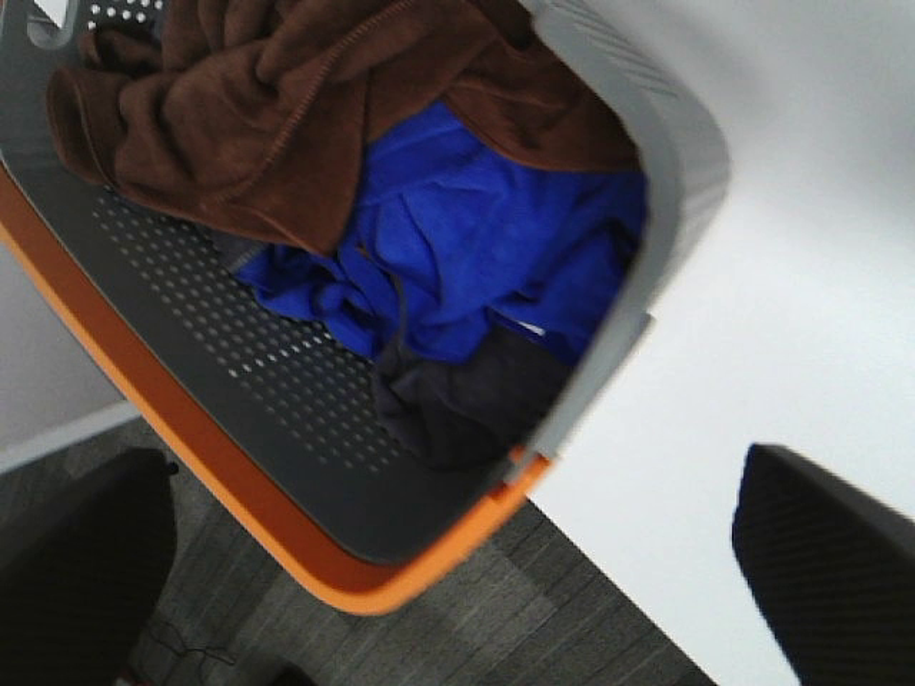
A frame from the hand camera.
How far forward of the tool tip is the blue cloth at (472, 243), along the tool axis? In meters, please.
0.274 m
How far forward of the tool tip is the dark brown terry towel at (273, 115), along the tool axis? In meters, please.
0.291 m
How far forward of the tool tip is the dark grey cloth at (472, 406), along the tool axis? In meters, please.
0.267 m
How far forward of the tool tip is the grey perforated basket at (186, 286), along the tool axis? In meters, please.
0.320 m
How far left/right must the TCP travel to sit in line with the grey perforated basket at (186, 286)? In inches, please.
6.4 in to the left
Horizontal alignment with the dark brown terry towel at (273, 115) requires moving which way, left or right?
left
